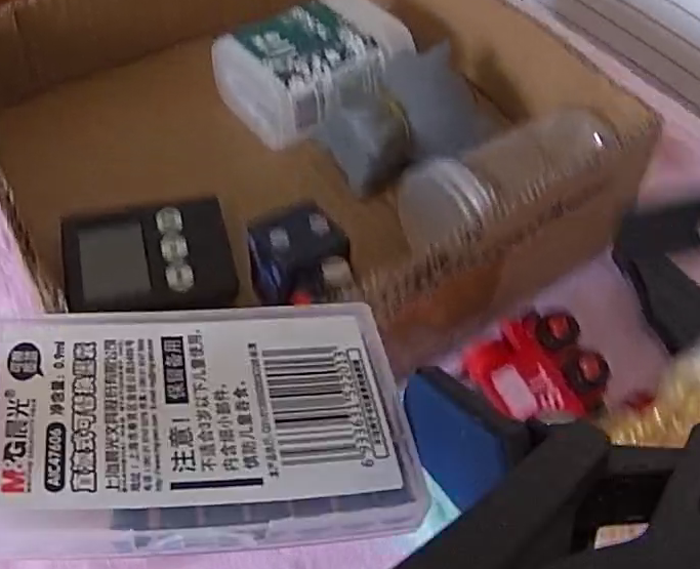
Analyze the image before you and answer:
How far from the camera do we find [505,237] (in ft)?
0.88

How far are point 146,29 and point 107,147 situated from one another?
3.24 inches

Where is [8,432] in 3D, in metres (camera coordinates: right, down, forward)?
(-0.061, 0.028, 0.128)

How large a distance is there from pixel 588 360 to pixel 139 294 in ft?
0.57

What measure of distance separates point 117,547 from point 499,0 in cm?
31.3

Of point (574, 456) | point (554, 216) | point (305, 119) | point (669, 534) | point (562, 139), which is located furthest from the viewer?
point (305, 119)

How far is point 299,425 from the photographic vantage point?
140 mm

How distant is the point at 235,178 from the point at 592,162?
16.5 cm

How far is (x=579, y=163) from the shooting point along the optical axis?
273mm

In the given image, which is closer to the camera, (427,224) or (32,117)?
(427,224)

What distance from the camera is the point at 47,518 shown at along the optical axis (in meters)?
0.12

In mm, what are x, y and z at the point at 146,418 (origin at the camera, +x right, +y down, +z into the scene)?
(-37, 25, 136)

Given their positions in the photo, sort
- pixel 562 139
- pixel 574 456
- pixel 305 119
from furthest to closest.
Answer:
pixel 305 119
pixel 562 139
pixel 574 456

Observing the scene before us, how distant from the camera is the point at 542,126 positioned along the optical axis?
1.025 feet

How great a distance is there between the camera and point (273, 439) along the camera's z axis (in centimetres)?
13.8

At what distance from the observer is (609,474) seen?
91 millimetres

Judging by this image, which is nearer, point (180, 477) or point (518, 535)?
point (518, 535)

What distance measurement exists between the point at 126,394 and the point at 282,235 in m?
0.14

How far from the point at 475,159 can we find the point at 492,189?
0.058 feet

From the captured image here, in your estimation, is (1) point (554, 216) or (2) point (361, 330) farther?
(1) point (554, 216)

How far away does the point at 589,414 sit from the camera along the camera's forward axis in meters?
0.27

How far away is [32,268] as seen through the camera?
0.754 ft

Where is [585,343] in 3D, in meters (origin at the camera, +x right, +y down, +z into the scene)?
(0.103, 0.027, 0.321)
